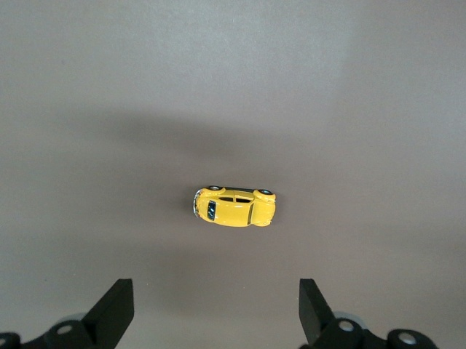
The camera is separated from the yellow car seen at column 220, row 205 by 355 mm.
A ruler laid along the yellow car seen at column 220, row 205 would read about 106 mm.
For the yellow car seen at column 220, row 205, the width is 50 mm.
